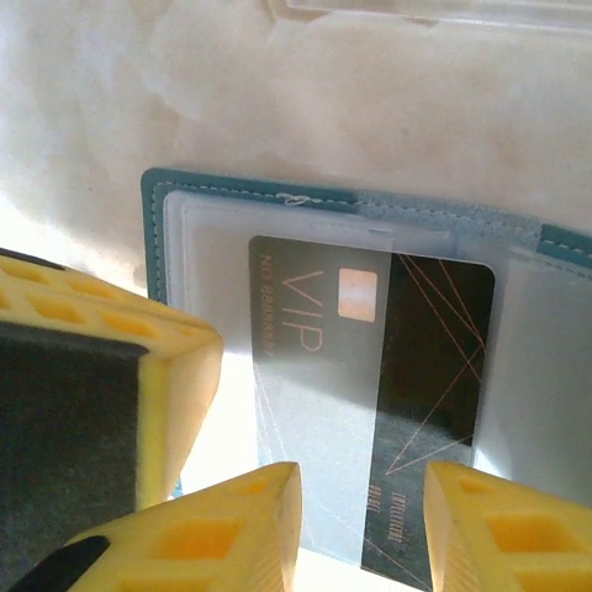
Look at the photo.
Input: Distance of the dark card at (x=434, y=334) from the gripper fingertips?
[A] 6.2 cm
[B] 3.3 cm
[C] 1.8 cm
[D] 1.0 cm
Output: B
